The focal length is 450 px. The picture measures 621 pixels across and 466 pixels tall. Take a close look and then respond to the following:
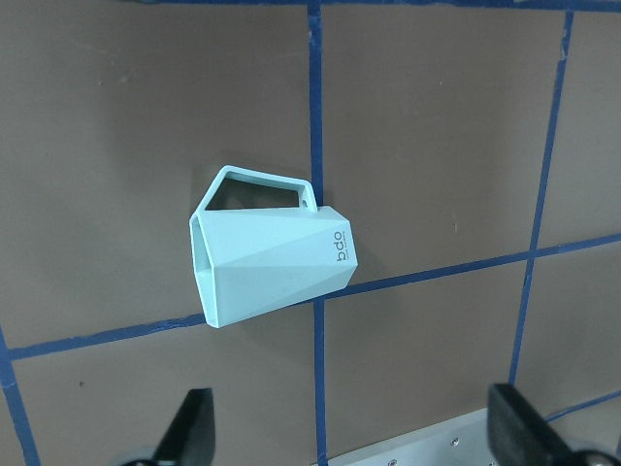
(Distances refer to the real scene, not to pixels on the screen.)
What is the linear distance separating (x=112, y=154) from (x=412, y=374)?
354 millimetres

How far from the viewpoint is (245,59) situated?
31.6 cm

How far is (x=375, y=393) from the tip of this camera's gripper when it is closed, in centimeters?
32.2

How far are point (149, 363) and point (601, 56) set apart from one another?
492 mm

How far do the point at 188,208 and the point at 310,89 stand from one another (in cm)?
12.7

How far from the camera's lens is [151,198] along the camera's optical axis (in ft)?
1.06

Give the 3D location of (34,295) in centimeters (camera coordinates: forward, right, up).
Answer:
(31.5, -19.5, -4.3)

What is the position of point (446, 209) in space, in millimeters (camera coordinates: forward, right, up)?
(419, 124, 24)

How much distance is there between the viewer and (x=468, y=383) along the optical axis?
19.91 inches

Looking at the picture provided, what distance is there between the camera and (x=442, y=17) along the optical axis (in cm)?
35.7

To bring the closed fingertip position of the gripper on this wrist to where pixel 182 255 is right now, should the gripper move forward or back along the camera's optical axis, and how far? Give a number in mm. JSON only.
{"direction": "forward", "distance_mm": 183}

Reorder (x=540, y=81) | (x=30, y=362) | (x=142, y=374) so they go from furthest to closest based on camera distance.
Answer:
(x=540, y=81) > (x=142, y=374) > (x=30, y=362)

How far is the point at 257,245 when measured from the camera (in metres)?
0.29

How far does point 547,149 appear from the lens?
438mm

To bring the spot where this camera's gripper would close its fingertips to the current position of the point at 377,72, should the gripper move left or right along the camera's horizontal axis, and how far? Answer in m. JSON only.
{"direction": "right", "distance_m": 0.038}

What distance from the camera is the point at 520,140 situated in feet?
1.39

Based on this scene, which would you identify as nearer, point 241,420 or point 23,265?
point 23,265

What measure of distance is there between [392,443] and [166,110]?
1.321ft

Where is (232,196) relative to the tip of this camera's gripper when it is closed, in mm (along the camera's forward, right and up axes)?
(182, -74, 87)

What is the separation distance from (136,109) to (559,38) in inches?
14.37

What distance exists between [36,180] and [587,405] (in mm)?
689

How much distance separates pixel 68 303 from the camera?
32.5 centimetres

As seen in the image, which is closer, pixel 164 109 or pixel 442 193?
pixel 164 109

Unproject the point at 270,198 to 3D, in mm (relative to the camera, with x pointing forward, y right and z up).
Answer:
(354, -34, 29)

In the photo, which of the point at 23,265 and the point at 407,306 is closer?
the point at 23,265

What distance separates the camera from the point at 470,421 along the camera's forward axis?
51.6cm

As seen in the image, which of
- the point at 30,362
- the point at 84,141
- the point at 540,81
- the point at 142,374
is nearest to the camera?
the point at 84,141
